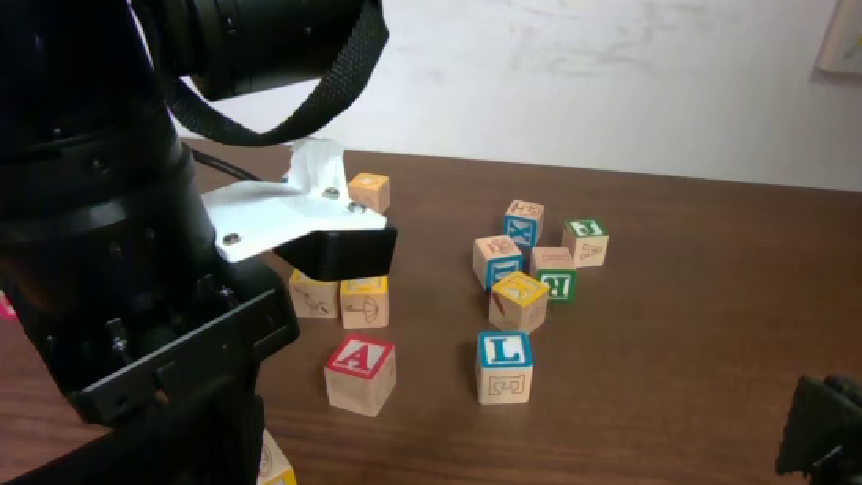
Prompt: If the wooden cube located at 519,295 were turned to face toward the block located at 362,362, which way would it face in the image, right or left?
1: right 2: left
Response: 2

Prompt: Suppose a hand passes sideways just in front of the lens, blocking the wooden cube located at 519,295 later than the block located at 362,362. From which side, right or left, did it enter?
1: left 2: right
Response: 1

